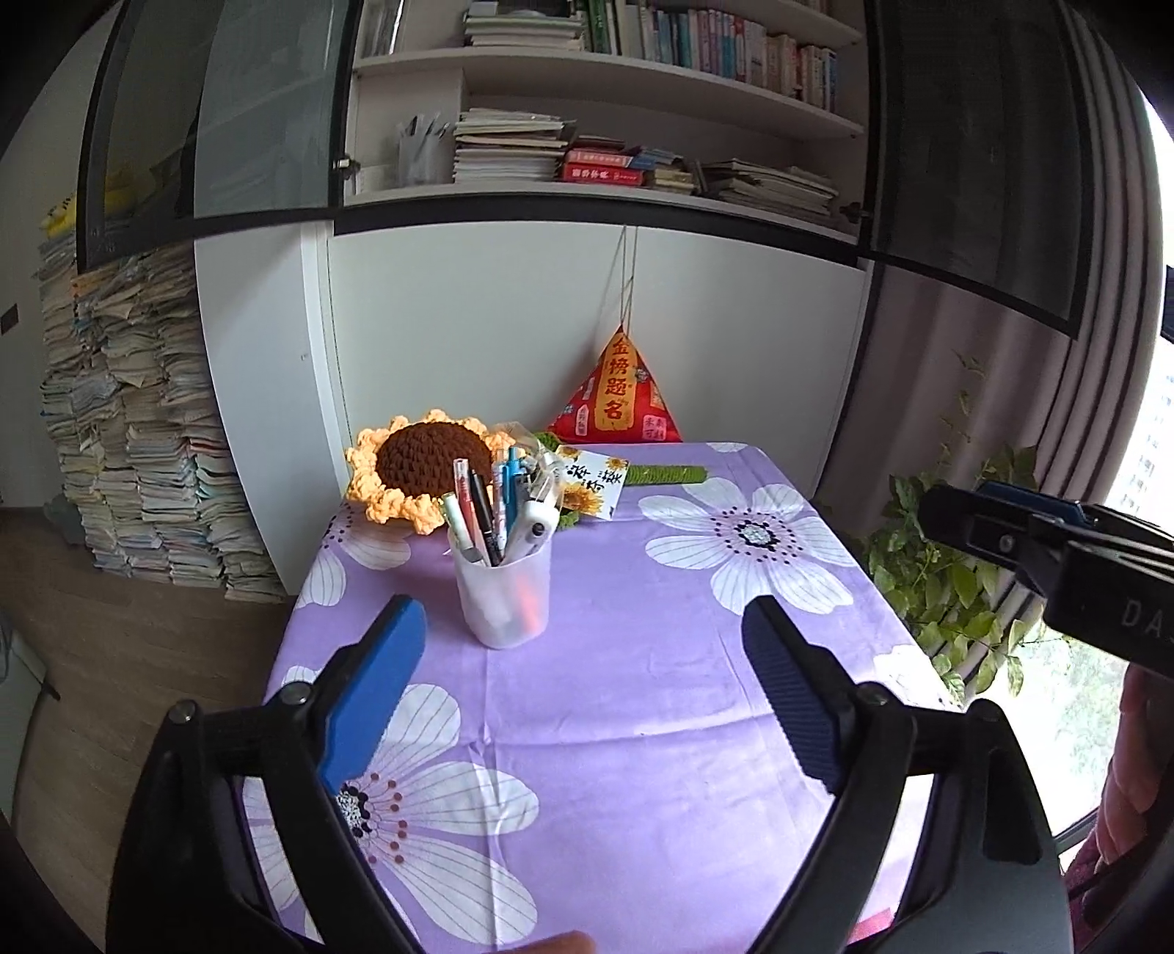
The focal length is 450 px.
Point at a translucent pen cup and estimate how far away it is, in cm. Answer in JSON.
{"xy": [503, 601], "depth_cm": 31.3}
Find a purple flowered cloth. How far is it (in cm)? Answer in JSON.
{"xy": [605, 776], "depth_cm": 25.3}
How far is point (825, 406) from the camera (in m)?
0.929
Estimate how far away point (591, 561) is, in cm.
44.0
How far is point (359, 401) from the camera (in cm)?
74.4
